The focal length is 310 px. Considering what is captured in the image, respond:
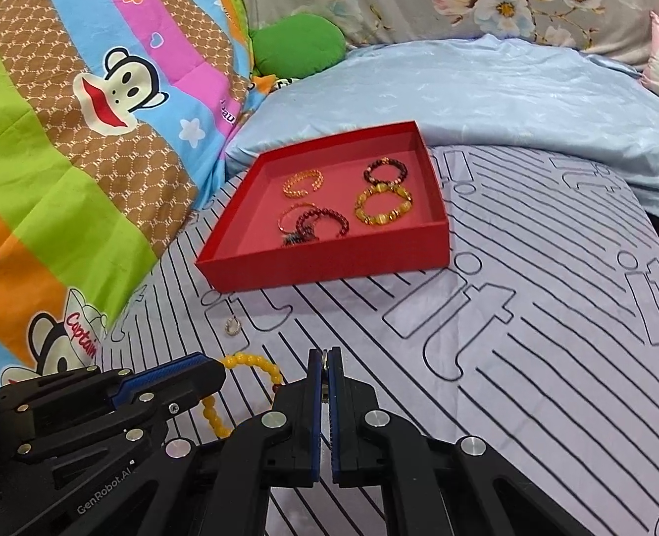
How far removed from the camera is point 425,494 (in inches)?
1.89

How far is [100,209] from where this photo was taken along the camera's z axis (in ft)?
1.20

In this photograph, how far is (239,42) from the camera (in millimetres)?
693

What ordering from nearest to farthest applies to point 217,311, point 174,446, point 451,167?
point 174,446 → point 217,311 → point 451,167

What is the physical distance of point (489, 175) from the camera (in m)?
0.33

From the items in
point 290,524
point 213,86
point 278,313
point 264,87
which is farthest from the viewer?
point 264,87

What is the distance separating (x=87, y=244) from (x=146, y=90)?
32.3cm

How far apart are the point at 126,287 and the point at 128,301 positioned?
0.02 meters

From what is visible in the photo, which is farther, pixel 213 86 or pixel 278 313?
pixel 213 86

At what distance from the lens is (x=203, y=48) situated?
54.4cm

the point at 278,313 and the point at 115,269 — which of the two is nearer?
the point at 278,313

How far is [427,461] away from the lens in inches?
2.30

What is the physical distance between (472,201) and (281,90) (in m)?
0.76

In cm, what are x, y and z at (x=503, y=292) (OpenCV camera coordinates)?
(14.1, 1.8, 21.9)

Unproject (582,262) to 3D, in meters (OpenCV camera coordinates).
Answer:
(0.228, -0.009, 0.207)

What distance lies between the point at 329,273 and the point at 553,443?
227 mm

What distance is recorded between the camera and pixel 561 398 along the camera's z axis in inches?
5.80

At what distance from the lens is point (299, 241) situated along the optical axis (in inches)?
12.93

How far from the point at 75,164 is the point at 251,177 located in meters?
0.30

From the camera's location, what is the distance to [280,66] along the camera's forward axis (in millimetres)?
858

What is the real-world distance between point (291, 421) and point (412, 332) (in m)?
0.16

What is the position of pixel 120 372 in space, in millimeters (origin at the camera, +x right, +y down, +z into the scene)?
(-109, 53, 125)

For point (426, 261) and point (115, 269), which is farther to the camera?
point (115, 269)
